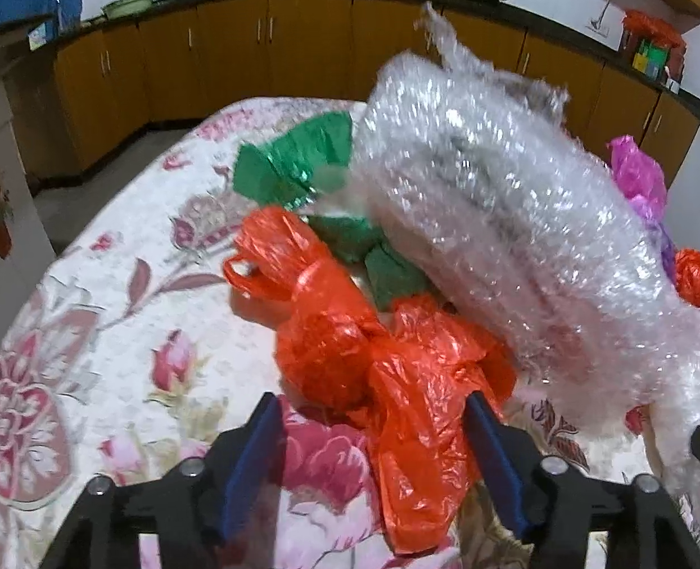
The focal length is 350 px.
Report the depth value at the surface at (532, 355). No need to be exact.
The depth is 12 cm.
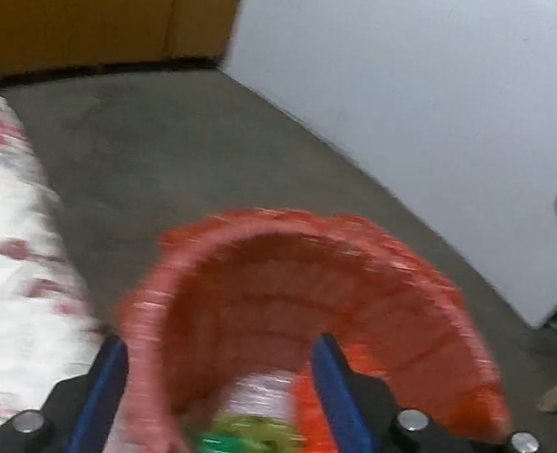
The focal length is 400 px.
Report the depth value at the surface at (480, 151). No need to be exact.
The depth is 127 cm.
